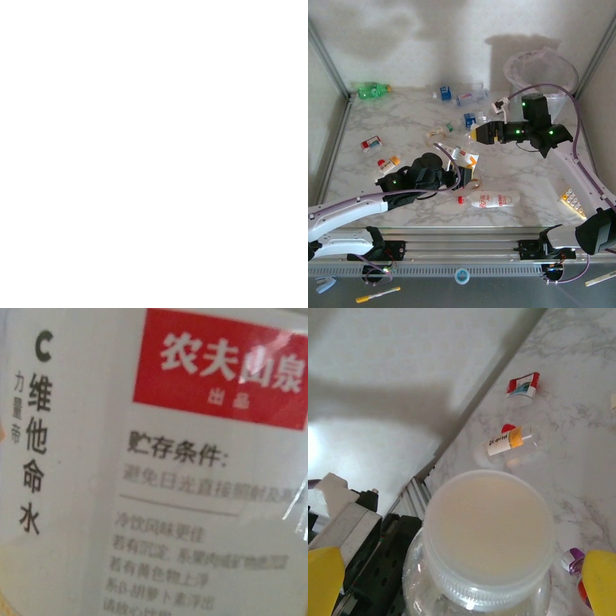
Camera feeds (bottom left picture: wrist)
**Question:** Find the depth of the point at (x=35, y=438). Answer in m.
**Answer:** about 0.050 meters

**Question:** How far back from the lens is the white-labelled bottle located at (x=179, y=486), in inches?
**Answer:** about 1.8 inches

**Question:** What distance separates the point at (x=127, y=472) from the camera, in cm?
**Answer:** about 4.6 centimeters

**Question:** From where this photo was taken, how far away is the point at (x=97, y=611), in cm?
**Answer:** about 5.0 centimeters

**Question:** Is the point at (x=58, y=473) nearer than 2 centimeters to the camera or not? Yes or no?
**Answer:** no

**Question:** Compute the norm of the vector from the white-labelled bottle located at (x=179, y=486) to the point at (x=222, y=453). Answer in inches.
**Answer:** about 0.3 inches

